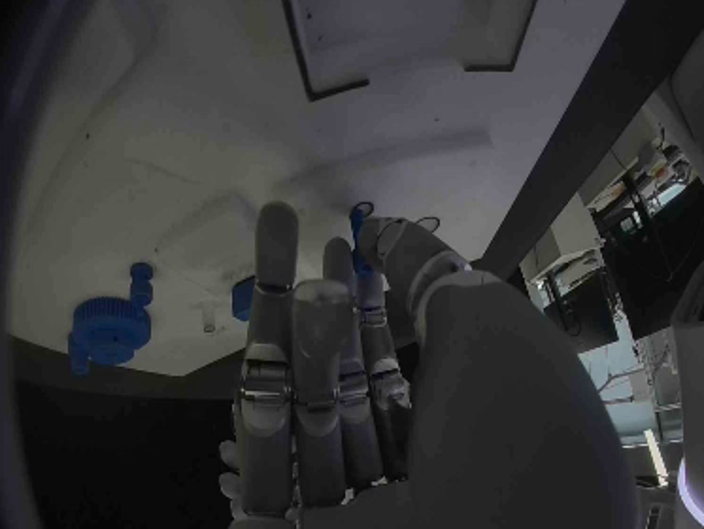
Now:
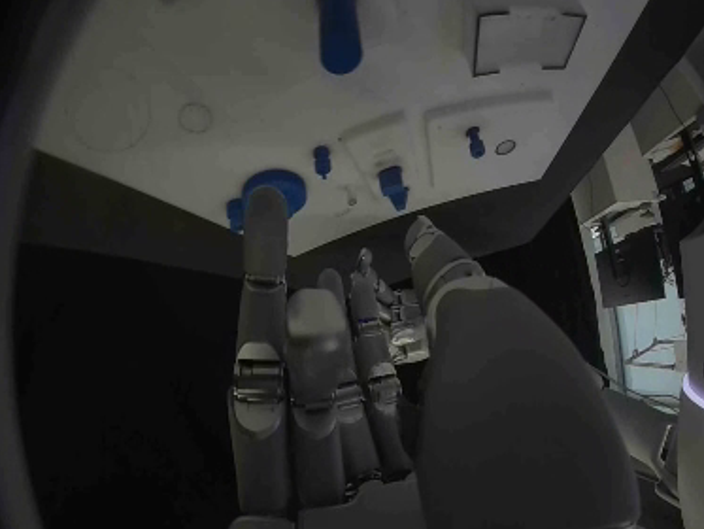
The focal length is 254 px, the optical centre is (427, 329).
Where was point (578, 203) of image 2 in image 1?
[525, 266]
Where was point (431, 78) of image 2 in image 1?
[258, 127]
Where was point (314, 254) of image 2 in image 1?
[207, 370]
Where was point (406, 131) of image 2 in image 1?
[246, 226]
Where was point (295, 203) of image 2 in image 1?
[134, 337]
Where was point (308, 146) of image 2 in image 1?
[126, 261]
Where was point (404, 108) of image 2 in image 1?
[233, 189]
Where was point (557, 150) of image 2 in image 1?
[501, 219]
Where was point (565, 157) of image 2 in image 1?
[511, 227]
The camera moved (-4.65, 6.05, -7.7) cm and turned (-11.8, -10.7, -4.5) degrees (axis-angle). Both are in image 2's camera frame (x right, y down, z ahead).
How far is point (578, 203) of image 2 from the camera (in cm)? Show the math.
In image 1: (525, 266)
Lens distortion: too large to triangulate
Depth by eye ≈ 128.7 cm
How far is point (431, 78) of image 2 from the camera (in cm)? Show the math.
In image 1: (258, 127)
Lens distortion: too large to triangulate
Depth by eye ≈ 14.2 cm
